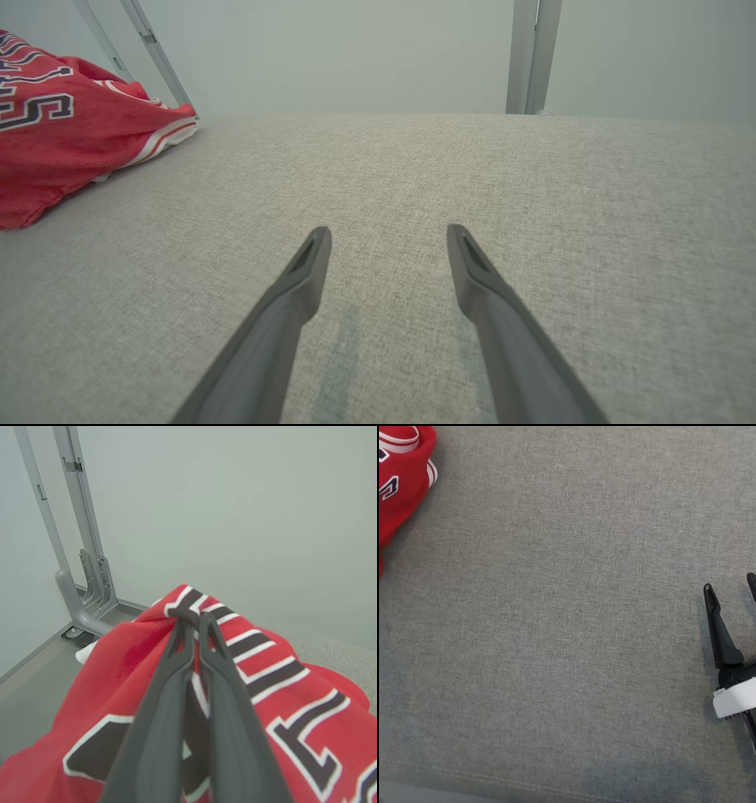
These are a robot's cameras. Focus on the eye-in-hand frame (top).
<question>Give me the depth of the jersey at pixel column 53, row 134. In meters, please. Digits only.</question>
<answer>0.255</answer>
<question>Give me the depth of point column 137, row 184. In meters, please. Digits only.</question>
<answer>0.288</answer>
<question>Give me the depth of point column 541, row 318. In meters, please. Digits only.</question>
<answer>0.112</answer>
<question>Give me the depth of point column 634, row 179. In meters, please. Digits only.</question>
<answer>0.165</answer>
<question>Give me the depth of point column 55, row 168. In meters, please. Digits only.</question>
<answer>0.266</answer>
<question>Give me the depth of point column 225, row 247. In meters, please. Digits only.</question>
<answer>0.180</answer>
